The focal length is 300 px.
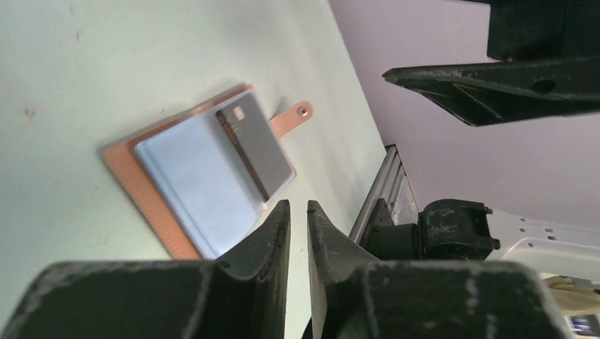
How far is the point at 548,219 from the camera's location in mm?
638

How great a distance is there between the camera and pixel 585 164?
56.7 cm

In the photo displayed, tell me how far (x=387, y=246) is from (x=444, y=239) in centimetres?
7.8

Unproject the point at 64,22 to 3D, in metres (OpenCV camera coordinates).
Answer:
(-0.135, -0.084, 0.171)

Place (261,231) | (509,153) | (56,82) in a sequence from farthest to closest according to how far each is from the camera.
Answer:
(509,153) > (56,82) > (261,231)

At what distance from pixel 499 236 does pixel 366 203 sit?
0.18 meters

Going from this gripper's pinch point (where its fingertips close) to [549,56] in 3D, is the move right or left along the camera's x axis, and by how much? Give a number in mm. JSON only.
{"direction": "right", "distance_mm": 148}

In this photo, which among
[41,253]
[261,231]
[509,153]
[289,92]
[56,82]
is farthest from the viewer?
[509,153]

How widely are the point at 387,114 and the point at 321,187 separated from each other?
0.37 metres

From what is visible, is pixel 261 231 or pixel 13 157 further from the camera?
pixel 13 157

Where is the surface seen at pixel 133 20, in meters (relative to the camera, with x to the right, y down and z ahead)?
(-0.116, -0.104, 0.208)

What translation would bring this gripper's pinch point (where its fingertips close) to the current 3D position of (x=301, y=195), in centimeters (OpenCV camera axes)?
(0.1, 1.0, 18.2)

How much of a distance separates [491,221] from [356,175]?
189 mm

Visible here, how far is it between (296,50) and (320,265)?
378mm

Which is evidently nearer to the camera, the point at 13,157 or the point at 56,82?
the point at 13,157

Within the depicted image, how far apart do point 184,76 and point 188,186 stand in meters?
0.09

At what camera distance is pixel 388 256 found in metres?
0.41

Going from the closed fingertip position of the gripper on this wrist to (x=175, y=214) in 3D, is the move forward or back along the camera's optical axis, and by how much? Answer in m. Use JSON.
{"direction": "forward", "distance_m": 0.044}

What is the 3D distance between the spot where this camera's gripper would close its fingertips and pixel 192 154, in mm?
101

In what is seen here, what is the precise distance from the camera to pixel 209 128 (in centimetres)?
23.0

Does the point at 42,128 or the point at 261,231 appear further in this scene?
the point at 42,128

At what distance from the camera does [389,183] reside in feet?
1.95

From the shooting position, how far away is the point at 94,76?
178mm

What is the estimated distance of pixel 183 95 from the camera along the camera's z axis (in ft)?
0.75

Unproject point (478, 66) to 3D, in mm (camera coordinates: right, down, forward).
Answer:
(98, -58, 167)

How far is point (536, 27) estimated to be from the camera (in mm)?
184

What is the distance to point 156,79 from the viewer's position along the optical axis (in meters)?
0.21
